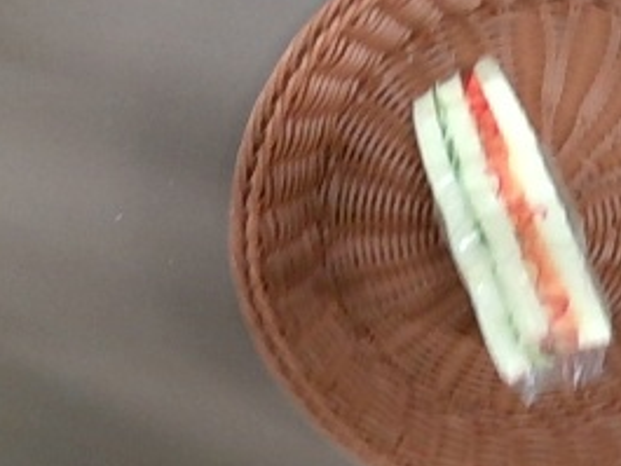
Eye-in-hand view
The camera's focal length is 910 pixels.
(1) Can you estimate how far the sandwich near <509, 242> is from point <392, 209>? Tell me briefly. Answer 'can't see it' if you can't see it.
Solution: roughly 10.1 cm
(2) Find the round reddish-brown basket. Give the pixel, then the depth in cm. Answer 'can't see it' if you can't see it.
Solution: <322, 359>, 47.0 cm
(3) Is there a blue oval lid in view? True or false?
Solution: false
(4) Determine whether point <584, 364> or point <62, 389> is closer to the camera. Answer in a sentence.
Solution: Point <584, 364> is nearer the lens.
